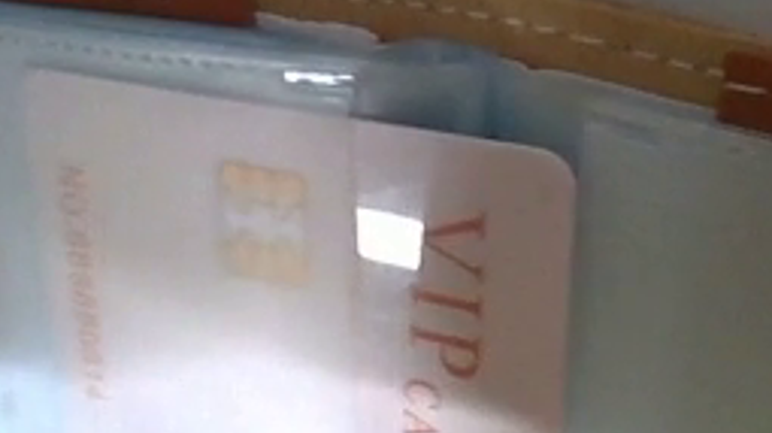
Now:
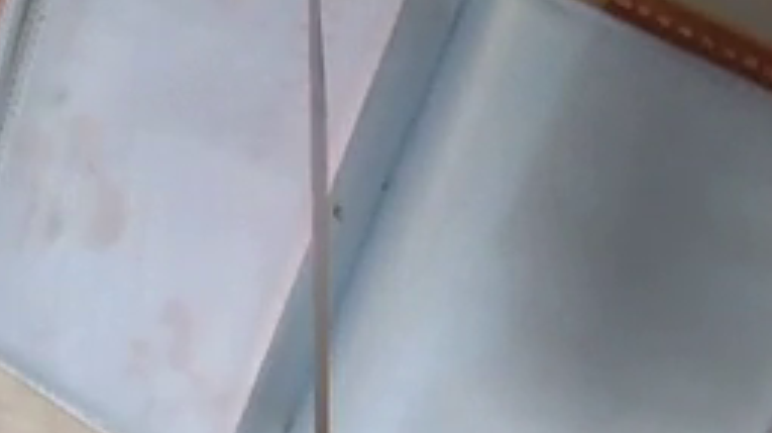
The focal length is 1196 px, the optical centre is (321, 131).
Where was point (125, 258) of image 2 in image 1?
out of view
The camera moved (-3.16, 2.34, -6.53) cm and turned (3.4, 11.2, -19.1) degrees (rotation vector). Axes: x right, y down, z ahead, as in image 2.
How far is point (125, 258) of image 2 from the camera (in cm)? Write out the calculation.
In image 1: out of view, so can't triangulate
Estimated depth ≈ 19.0 cm
